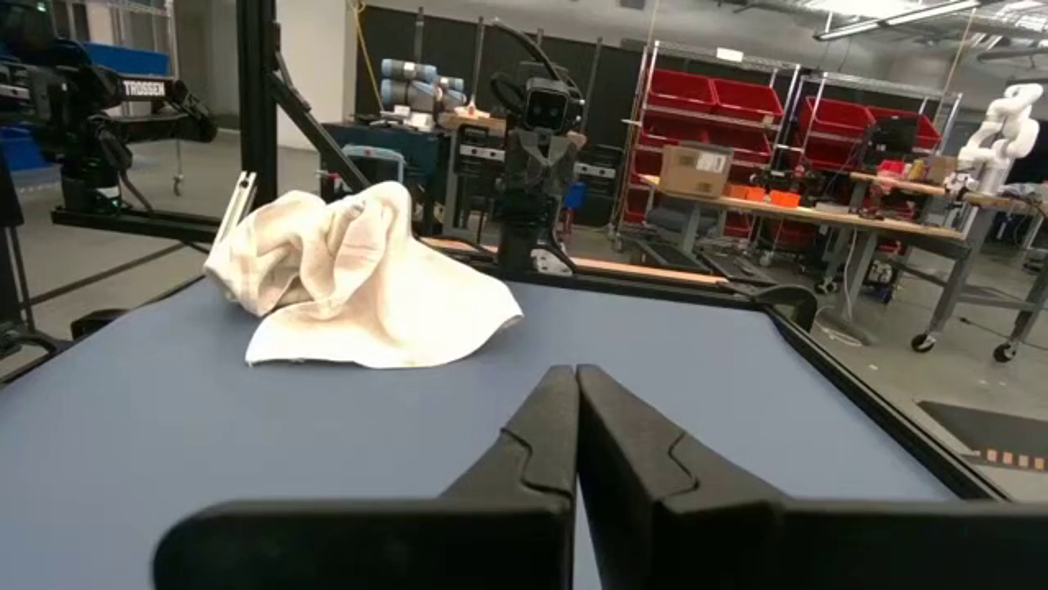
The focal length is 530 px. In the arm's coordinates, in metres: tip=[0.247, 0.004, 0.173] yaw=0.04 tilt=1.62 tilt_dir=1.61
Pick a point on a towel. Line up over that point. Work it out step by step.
Towel: pixel (365, 300)
Where the gripper would land: below the image
Gap right in the image: about -0.155 m
Gap up in the image: about 0.402 m
Image right, in the arm's axes = (cos(yaw), sin(yaw)) = (cos(0.04), sin(0.04)) = (0.999, 0.040)
Image up, in the arm's axes = (-sin(yaw), cos(yaw)) = (-0.040, 0.999)
Move = gap right * image right + gap up * image up = -0.155 * (0.999, 0.040) + 0.402 * (-0.040, 0.999) = (-0.171, 0.395) m
Target = tip + move = (0.247, 0.004) + (-0.171, 0.395) = (0.076, 0.399) m
Length of the move = sqrt((-0.171)^2 + 0.395^2) = 0.430 m
Lined up to begin with (within 0.02 m)? 0.430 >= 0.02, so no
